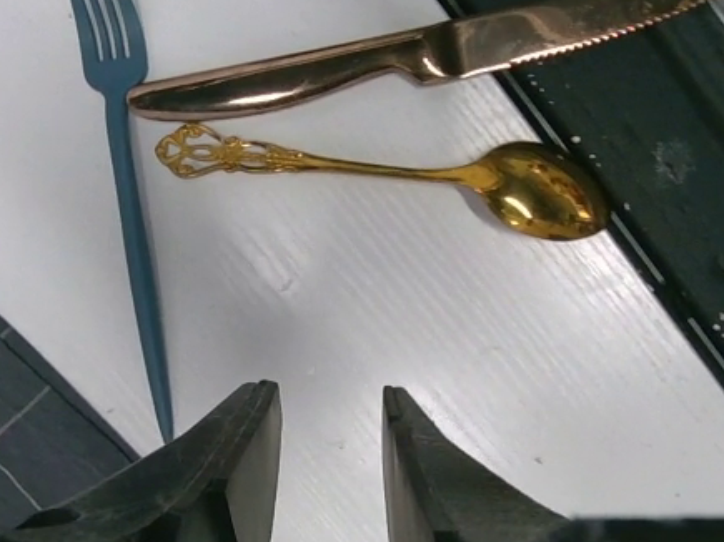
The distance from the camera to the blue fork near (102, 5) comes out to 0.223 m.
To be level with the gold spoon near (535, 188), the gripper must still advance 0.100 m.
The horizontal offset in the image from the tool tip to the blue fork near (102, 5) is 0.082 m to the left.
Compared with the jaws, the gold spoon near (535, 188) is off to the right.
